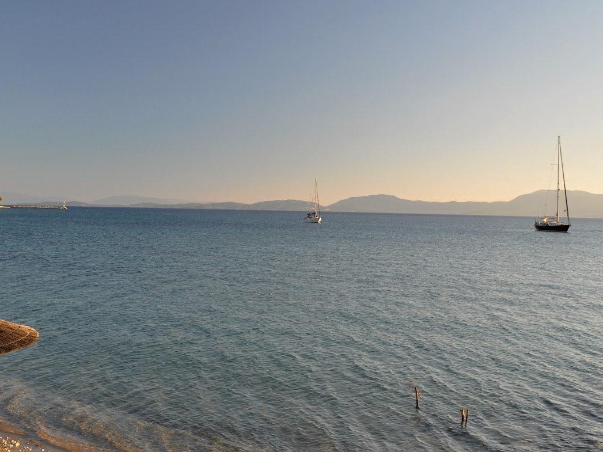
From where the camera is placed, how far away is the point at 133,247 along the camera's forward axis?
6582 cm

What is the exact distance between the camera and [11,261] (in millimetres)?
45234

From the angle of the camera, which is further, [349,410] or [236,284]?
[236,284]

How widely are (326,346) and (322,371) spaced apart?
350 centimetres

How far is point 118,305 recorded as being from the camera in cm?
2747

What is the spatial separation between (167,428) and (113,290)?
22025mm

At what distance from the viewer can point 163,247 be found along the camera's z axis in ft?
226

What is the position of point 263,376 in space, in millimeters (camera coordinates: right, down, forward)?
(-1498, 5725, 17228)

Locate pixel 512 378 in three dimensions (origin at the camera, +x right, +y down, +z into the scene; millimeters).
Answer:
(8142, 6004, 19060)

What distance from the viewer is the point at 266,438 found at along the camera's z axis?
41.0ft

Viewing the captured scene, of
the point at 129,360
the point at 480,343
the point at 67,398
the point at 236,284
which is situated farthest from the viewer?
the point at 236,284

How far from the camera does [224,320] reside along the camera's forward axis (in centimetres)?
2551

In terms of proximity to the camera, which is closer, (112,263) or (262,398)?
(262,398)

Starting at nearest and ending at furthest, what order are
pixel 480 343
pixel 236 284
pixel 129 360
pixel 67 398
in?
1. pixel 67 398
2. pixel 129 360
3. pixel 480 343
4. pixel 236 284

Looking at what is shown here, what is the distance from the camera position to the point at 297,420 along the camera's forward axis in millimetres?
13747

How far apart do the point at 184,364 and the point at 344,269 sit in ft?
113

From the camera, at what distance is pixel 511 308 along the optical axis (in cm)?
3357

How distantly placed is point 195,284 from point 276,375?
2093 centimetres

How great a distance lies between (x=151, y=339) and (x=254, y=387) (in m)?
7.33

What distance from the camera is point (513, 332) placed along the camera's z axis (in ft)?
87.4

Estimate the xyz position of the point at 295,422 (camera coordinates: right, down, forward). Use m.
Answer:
(-0.24, 5.87, 13.60)

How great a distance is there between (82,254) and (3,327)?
52.0m

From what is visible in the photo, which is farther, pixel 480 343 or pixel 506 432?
pixel 480 343
